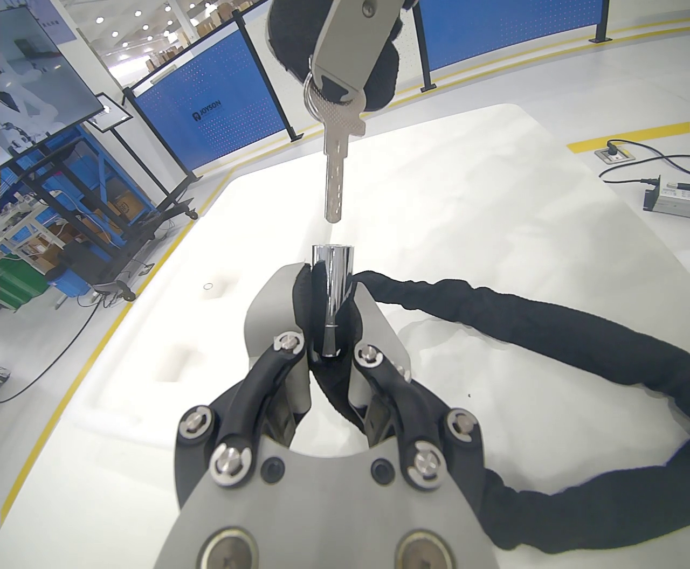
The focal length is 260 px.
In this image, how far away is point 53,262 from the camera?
2.166 m

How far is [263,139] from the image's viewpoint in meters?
3.000

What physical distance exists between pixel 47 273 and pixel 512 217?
340.1 cm

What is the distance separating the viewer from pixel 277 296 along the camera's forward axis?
0.320 ft

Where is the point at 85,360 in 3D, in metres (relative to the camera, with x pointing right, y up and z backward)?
(-1.515, -0.445, -1.511)

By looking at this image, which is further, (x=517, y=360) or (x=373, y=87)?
(x=517, y=360)

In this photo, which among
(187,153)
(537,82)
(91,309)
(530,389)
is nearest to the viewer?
(530,389)

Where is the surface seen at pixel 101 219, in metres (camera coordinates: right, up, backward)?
(-2.074, 0.634, -2.231)

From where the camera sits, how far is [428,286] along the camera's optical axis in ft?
0.678

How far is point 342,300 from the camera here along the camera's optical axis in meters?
0.112

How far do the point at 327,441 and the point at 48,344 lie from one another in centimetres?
280.6

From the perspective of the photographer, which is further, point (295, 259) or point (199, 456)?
point (295, 259)

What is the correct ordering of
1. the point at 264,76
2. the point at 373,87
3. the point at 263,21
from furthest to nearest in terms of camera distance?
1. the point at 264,76
2. the point at 263,21
3. the point at 373,87

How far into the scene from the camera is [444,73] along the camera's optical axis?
2374 millimetres

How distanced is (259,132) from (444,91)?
1982 millimetres

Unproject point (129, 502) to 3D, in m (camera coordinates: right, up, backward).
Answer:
(-0.157, -0.167, -0.185)

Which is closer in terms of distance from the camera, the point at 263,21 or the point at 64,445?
the point at 64,445

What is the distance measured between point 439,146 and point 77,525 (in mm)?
604

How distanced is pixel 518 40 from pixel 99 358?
352.8 centimetres

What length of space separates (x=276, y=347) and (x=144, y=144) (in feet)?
12.700

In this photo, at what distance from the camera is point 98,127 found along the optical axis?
2.084 metres

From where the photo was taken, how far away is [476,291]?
19.4 centimetres

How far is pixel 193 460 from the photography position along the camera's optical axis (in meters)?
0.062
